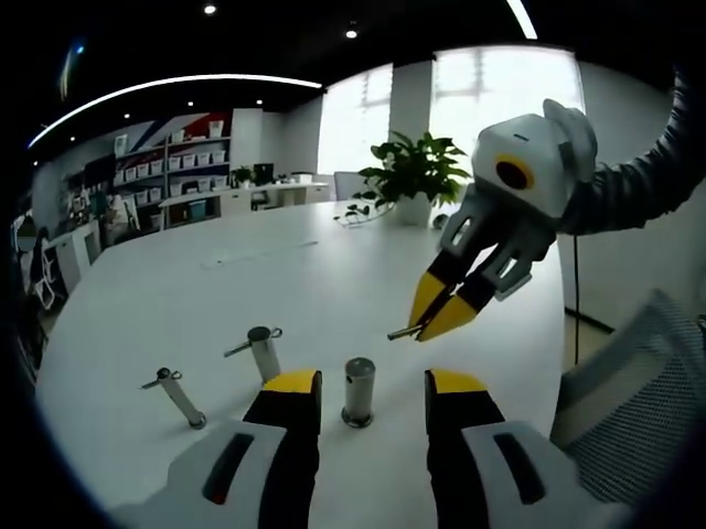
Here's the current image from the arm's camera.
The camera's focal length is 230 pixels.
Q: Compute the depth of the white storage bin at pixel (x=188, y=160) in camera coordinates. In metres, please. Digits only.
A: 3.262
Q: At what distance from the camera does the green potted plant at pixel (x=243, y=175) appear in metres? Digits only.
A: 2.755
